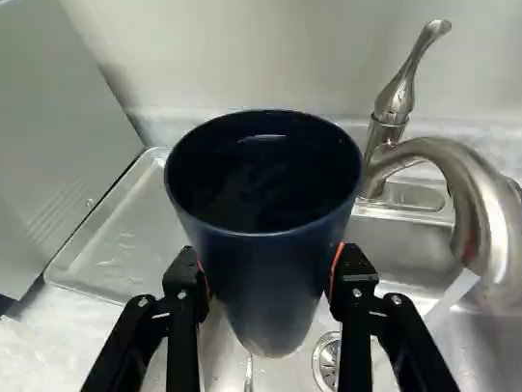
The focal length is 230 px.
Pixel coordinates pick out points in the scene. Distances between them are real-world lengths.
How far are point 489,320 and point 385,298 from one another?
0.480m

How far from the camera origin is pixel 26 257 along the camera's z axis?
33.3cm

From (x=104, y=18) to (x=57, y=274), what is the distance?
439 millimetres

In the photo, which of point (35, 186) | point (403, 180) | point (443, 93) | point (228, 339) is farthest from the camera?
point (228, 339)

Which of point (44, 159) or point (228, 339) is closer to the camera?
point (44, 159)

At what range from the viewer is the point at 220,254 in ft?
0.265

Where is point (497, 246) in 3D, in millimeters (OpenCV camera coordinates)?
(164, 35, 153)

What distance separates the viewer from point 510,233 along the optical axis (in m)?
0.151

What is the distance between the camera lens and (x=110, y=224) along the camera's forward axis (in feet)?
1.445

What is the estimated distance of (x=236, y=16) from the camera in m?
0.352

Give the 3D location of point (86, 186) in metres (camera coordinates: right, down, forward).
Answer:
(-0.305, -0.016, 0.409)

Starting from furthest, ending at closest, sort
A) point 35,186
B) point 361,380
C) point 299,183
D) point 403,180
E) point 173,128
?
point 173,128 → point 403,180 → point 35,186 → point 299,183 → point 361,380

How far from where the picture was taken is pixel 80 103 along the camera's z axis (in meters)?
0.379

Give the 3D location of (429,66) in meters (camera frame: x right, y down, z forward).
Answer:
(0.259, -0.199, 0.340)

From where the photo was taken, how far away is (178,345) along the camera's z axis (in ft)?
0.326

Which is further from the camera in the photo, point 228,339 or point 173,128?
point 173,128

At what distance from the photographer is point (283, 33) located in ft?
1.160

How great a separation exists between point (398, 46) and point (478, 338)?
0.532 metres

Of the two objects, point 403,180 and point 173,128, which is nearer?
point 403,180

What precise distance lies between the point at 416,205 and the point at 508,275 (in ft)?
0.861

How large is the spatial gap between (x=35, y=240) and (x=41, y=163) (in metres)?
0.112

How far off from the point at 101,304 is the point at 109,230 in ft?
0.446

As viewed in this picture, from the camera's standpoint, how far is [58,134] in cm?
35.2
